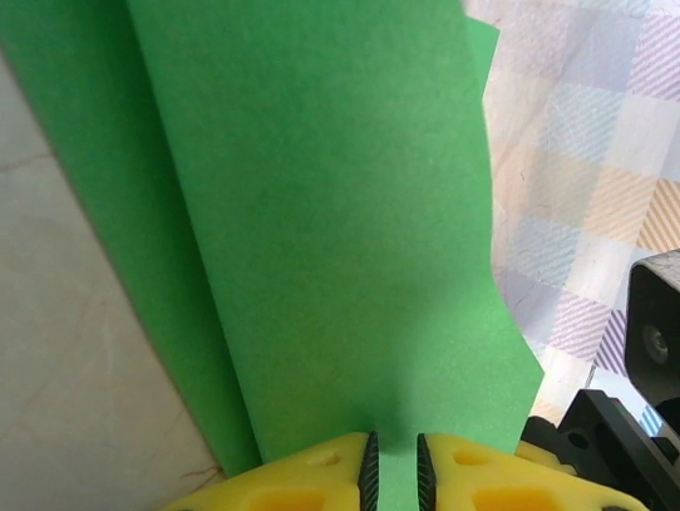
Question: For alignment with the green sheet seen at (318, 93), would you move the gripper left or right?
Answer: left

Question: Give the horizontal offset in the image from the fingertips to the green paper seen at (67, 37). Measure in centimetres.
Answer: left by 2.9

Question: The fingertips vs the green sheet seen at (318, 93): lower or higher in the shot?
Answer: lower

